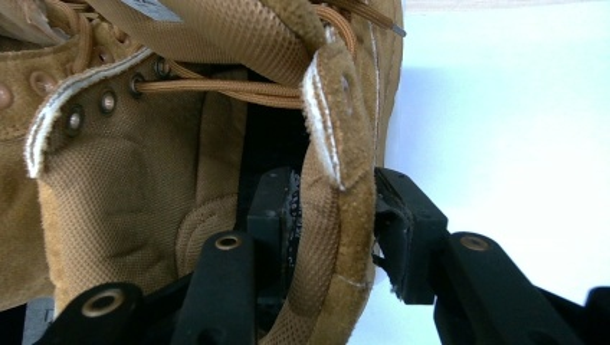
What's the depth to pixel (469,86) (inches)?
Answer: ~13.9 inches
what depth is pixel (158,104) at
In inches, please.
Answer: ~5.1 inches
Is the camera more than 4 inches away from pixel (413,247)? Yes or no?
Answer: no
